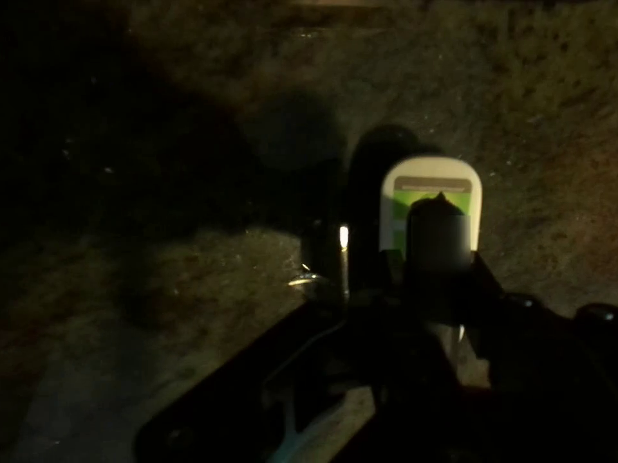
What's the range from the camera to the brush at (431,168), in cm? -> Roughly 16.6 centimetres from the viewpoint.
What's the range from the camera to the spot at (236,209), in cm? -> Roughly 18.6 centimetres from the viewpoint.
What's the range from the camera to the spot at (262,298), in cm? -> Roughly 20.0 centimetres from the viewpoint.
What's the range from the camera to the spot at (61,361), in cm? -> Roughly 18.3 centimetres from the viewpoint.
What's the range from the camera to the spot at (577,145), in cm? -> Roughly 22.8 centimetres from the viewpoint.
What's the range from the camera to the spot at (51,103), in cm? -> Roughly 15.9 centimetres from the viewpoint.
